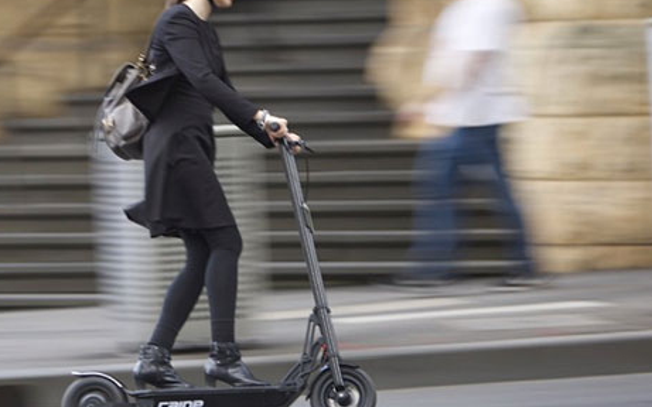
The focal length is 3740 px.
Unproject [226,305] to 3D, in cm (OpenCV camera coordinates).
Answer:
(-42, 44, 1599)

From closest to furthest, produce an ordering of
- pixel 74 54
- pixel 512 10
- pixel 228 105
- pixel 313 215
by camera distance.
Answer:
pixel 228 105, pixel 512 10, pixel 313 215, pixel 74 54

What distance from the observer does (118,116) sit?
1617cm

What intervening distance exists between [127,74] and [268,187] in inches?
452

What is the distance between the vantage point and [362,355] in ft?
60.9

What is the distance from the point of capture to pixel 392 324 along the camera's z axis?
2084cm

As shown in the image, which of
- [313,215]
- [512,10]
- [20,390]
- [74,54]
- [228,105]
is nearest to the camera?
[228,105]

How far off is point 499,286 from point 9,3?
10.3 metres

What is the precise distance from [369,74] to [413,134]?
1.42m

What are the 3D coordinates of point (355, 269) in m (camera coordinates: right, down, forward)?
(0.20, 0.45, 25.58)

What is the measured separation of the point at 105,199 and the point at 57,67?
43.6 ft

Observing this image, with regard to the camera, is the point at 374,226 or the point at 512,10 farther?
the point at 374,226

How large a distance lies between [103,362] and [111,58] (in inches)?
555

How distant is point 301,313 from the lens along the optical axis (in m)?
22.6

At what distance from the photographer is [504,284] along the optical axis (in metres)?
23.4

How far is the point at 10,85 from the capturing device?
32.6 metres

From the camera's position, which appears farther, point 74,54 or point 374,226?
point 74,54

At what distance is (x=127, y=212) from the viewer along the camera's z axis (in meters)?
16.3

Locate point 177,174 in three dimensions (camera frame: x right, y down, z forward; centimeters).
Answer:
(-63, -12, 1592)

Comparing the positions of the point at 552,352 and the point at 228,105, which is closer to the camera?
the point at 228,105

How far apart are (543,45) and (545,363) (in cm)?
726

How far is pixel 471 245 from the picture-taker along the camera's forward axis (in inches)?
1019

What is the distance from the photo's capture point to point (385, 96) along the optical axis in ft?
96.4
